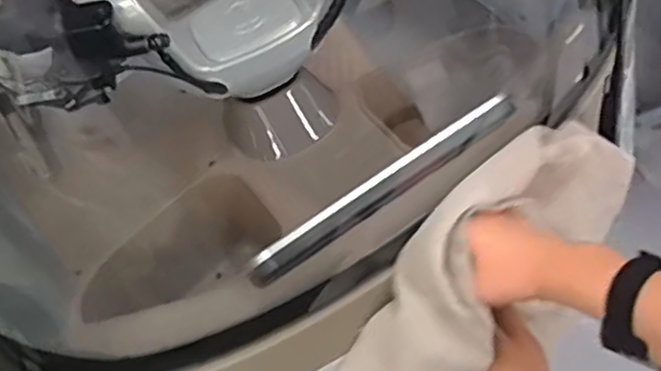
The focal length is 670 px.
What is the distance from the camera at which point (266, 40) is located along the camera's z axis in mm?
701

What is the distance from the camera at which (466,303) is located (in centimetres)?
58.5

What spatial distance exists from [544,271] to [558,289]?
0.017 metres

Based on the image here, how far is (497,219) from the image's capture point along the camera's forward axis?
592 mm

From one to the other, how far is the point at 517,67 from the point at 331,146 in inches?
10.85

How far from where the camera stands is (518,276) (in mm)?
573

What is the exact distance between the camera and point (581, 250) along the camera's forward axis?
56.3cm

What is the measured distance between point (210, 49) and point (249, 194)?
0.547ft

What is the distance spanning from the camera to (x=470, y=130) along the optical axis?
0.639 metres

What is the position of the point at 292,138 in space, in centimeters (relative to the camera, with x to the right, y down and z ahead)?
(-5.2, -6.2, 86.0)

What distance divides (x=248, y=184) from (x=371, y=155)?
0.143 m

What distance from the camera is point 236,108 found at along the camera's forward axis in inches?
30.78

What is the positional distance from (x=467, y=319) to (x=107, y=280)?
38.3 cm

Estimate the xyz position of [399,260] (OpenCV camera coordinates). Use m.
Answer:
(0.059, 0.064, 0.610)

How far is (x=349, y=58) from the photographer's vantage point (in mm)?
1463

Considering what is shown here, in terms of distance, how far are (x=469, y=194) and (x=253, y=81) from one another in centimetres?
27.0

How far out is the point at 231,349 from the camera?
627mm

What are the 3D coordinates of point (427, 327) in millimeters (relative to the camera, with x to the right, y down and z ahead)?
(81, 120, 598)
